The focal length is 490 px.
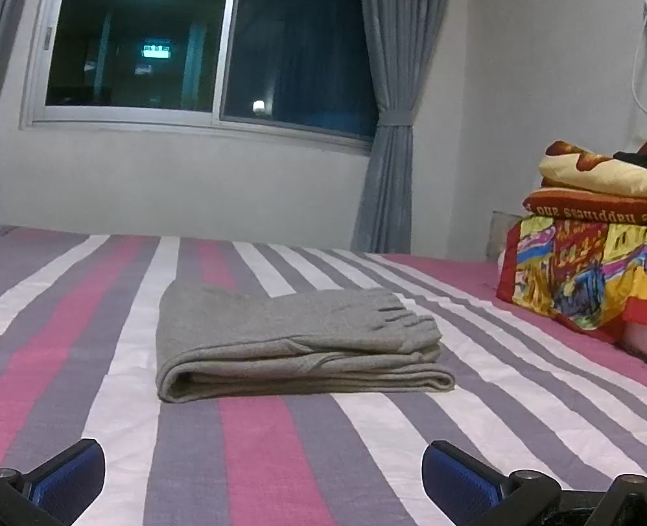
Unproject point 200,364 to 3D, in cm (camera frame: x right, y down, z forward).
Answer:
(-10.1, 8.3, 38.6)

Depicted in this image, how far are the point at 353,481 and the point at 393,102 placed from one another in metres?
2.142

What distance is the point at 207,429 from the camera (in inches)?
13.23

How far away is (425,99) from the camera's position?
2324mm

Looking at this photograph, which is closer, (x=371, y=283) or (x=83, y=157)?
(x=371, y=283)

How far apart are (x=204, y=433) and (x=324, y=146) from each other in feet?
6.663

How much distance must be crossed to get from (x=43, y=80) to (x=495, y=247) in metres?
2.098

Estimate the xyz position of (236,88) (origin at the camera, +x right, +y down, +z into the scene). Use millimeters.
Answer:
(-377, -811, 2114)

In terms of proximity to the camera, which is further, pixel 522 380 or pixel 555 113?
pixel 555 113

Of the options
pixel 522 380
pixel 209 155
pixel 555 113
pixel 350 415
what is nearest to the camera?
pixel 350 415

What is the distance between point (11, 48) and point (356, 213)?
5.849ft

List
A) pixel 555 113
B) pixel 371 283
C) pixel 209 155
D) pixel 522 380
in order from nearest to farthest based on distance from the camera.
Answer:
pixel 522 380
pixel 371 283
pixel 555 113
pixel 209 155

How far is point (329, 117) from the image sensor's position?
226.6cm

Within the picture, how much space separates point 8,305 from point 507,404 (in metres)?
0.628

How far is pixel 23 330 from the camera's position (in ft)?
1.553

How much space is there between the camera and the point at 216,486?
0.876 ft

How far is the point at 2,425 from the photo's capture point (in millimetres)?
282

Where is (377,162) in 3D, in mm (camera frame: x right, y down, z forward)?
(257, -471, 2235)

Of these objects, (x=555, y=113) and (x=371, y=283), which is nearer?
(x=371, y=283)

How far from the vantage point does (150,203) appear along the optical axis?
6.583ft

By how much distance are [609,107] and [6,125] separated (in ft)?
7.845

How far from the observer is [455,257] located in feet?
7.990

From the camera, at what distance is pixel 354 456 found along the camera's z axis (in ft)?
1.073
